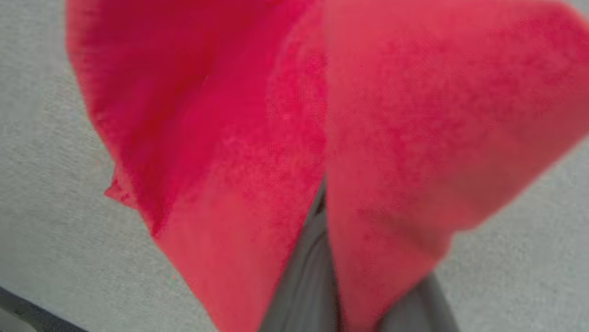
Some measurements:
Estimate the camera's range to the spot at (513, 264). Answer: 9.6 inches
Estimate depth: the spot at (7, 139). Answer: 9.7 inches
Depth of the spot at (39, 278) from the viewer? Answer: 10.1 inches
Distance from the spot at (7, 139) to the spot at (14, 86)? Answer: 1.4 inches
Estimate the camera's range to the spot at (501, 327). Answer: 9.7 inches
